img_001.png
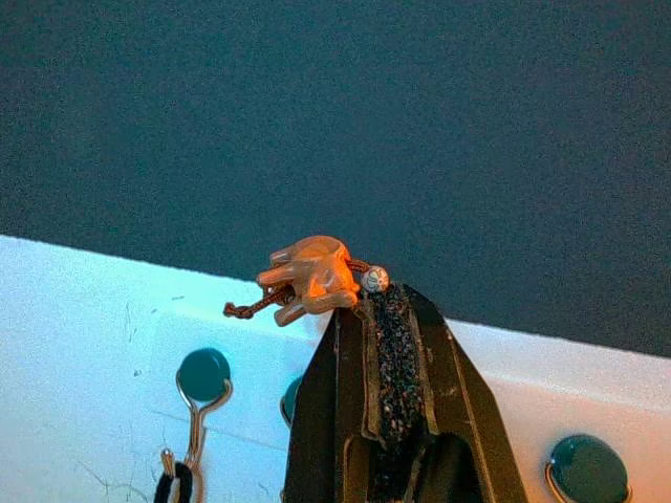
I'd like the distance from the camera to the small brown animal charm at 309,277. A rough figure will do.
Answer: 10 cm
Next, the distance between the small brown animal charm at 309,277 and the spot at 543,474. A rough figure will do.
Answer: 9 cm
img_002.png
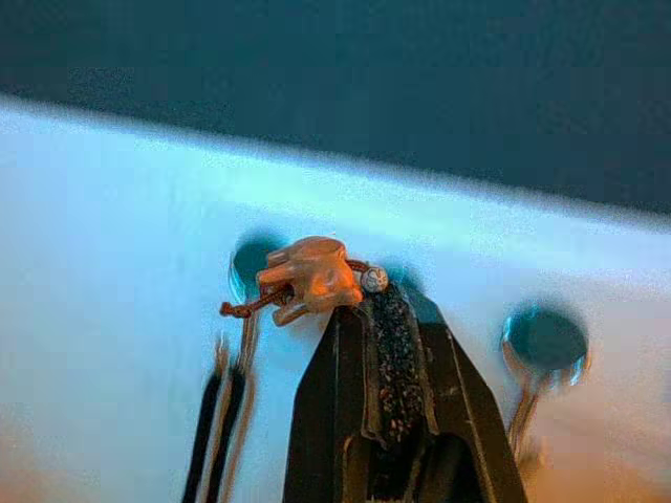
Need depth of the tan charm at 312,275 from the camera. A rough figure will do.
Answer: 10 cm
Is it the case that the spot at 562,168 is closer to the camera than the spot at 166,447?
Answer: yes
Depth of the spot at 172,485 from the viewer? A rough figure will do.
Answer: 14 cm
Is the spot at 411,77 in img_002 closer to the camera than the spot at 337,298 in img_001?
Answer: no
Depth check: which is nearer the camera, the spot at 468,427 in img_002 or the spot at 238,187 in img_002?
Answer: the spot at 468,427 in img_002
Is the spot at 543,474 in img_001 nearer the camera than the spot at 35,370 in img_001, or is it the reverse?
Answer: the spot at 543,474 in img_001
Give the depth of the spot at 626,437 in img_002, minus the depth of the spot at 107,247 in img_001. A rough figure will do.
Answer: -7 cm
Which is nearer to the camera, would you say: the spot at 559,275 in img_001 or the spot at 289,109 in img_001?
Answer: the spot at 559,275 in img_001
